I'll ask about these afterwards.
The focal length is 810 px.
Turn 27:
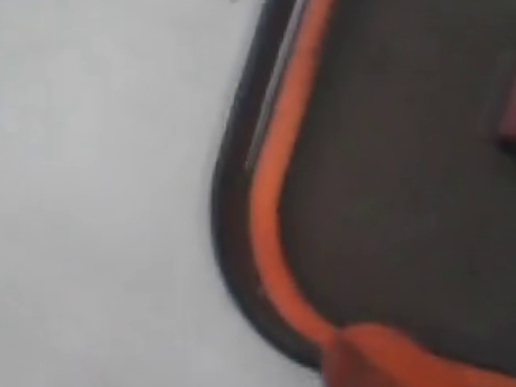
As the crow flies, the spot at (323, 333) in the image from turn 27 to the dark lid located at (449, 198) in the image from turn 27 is 4.7 cm.
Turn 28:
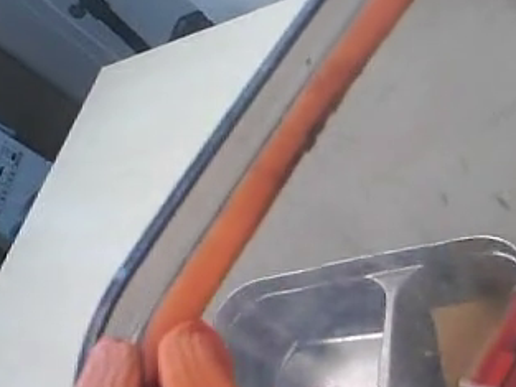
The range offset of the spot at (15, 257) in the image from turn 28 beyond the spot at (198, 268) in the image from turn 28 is 83.3 cm.
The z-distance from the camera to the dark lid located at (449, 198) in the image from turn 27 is 21.0 cm.
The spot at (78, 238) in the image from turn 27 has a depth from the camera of 17.8 cm.
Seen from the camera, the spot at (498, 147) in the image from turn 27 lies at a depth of 21.4 cm.
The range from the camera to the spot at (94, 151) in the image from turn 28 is 97.5 cm.
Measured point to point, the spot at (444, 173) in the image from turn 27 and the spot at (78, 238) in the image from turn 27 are 9.2 cm apart.
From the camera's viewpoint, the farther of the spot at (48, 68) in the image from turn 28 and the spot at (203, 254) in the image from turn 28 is the spot at (48, 68) in the image from turn 28.
